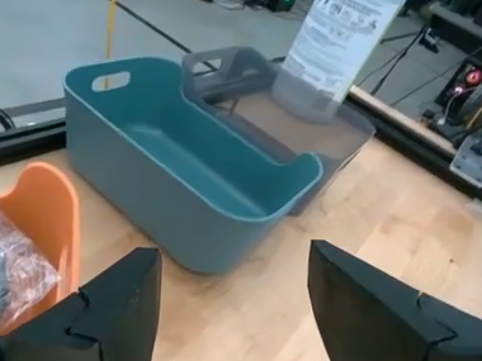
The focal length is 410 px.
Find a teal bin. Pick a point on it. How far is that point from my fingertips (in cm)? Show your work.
Where the fingertips would meet: at (233, 254), depth ≈ 11.0 cm
Teal bin: at (201, 210), depth ≈ 26.5 cm
Ahead = object depth − fingertip depth = 26.5 − 11.0 = 15.5 cm
Right of the fingertips ≈ -0.6 cm
Down from the fingertips ≈ -0.1 cm
Distance = √(ahead² + right² + down²) = √(15.5² + (-0.6)² + (-0.1)²) = 15.5 cm
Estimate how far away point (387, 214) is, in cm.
47.4
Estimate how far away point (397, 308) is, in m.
0.068
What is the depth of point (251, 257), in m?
0.349
